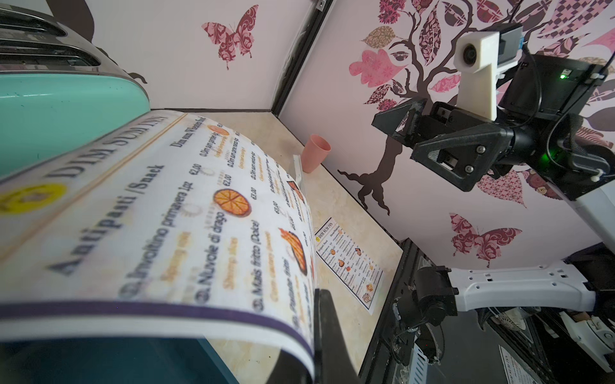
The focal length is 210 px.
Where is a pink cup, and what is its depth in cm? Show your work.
Pixel: (317, 149)
Endpoints: (305, 172), (323, 138)
Size in pixels = √((323 - 305)² + (172 - 138)²) = 38 px
Physical size ≈ 12.1 cm
Depth = focal length · physical size / size in pixels = 210 · 12.1 / 38 = 66.9 cm
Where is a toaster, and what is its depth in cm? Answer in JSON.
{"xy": [69, 96], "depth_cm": 23.9}
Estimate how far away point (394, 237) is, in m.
0.821
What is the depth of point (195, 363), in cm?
24.8
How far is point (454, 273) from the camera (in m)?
0.440
